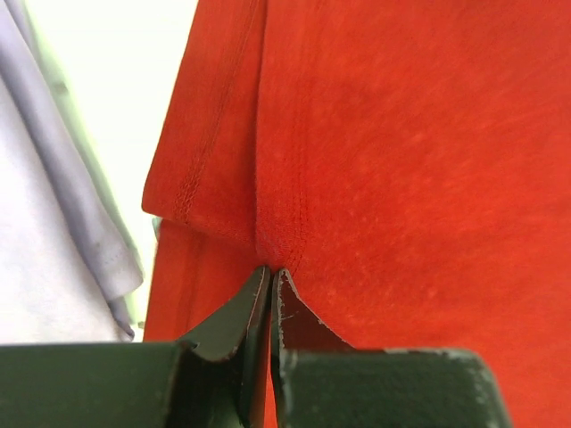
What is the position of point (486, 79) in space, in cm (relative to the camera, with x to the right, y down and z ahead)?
(9.1, -6.4, 16.0)

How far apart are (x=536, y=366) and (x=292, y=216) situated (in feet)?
0.570

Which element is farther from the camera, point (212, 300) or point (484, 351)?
point (484, 351)

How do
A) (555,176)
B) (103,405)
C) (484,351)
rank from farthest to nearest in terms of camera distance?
(484,351), (555,176), (103,405)

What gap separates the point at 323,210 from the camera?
16.5 cm

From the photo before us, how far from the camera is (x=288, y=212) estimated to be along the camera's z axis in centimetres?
16.1

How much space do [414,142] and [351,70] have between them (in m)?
0.044

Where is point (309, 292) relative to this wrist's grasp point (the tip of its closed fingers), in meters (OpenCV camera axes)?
(0.017, 0.013, 0.025)

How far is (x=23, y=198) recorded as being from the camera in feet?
0.436

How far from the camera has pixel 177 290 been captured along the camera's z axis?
0.170 metres

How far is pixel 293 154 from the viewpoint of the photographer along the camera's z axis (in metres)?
0.156

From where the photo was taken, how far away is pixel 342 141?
6.27 inches

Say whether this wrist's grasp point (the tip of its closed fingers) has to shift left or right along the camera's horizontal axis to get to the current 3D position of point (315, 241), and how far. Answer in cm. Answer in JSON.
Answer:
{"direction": "right", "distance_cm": 2.0}

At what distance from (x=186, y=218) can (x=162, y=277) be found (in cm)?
3.4

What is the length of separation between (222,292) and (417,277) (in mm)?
100

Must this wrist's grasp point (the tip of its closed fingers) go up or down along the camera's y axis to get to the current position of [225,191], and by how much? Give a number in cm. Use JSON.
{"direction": "up", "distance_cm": 3.6}

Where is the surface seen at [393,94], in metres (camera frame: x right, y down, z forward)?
(0.046, -0.056, 0.157)

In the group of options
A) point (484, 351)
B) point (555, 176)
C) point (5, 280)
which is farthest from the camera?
point (484, 351)

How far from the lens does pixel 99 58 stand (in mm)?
144

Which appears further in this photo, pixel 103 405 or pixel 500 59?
pixel 500 59

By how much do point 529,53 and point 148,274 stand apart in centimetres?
21.2

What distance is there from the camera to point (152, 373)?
1.25 inches

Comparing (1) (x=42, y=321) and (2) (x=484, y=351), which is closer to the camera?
(1) (x=42, y=321)

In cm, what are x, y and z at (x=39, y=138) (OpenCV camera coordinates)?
(-9.7, -3.0, 13.3)

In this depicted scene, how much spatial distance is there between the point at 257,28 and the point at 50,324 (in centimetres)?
15.8

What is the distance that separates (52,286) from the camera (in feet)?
0.484

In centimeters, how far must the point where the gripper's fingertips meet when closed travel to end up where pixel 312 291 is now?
3.4
